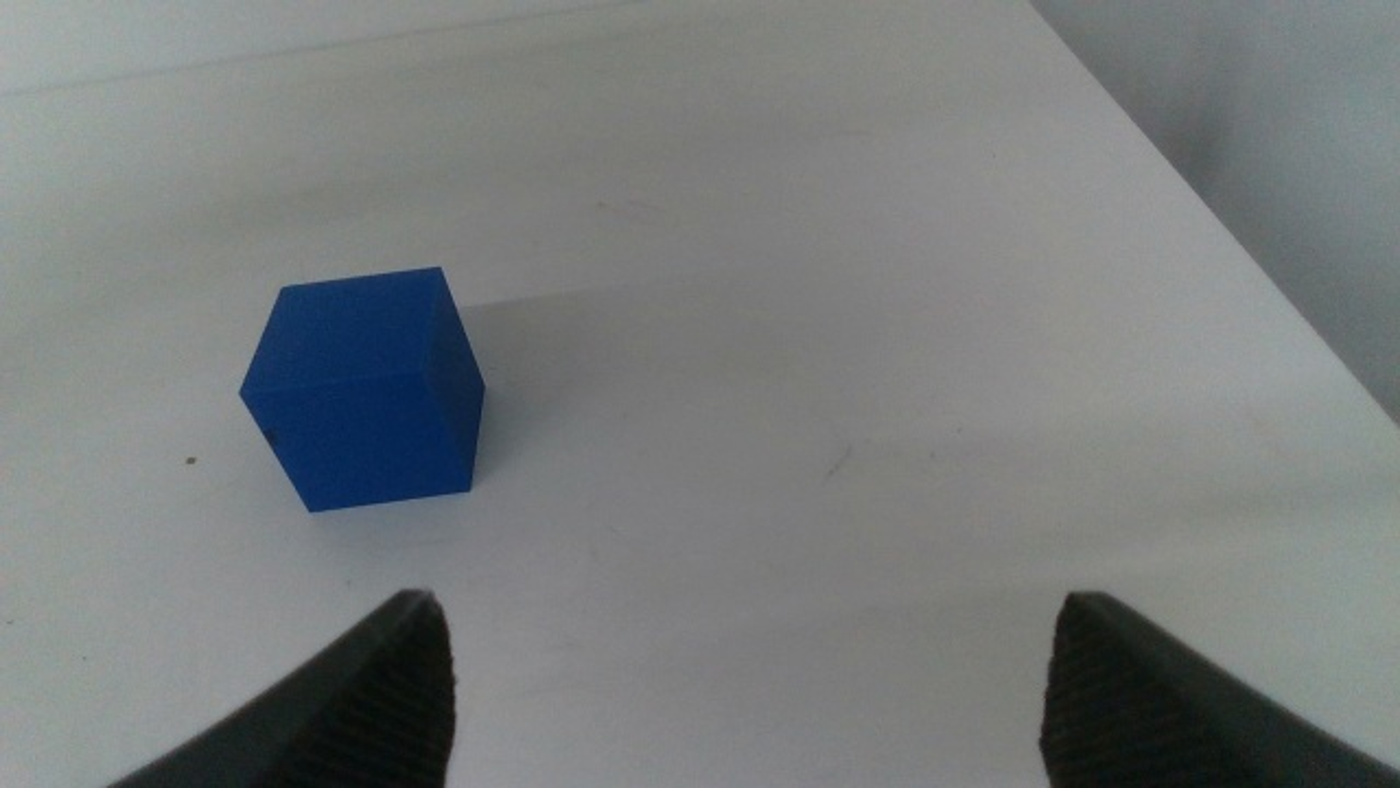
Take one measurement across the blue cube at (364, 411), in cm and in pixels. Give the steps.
Actual span ≈ 6.9 cm
Endpoints: (347, 278), (377, 501)
Span in pixels = √((377 − 347)² + (501 − 278)²) = 225 px
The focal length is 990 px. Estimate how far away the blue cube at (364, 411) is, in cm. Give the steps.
Depth = focal length × actual span ÷ span in pixels = 990 × 6.9 ÷ 225 = 30.4 cm
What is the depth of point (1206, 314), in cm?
33.8
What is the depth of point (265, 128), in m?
0.519
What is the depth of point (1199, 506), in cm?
27.8
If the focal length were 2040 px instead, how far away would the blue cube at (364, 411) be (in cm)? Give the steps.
Depth = focal length × actual span ÷ span in pixels = 2040 × 6.9 ÷ 225 = 62.6 cm
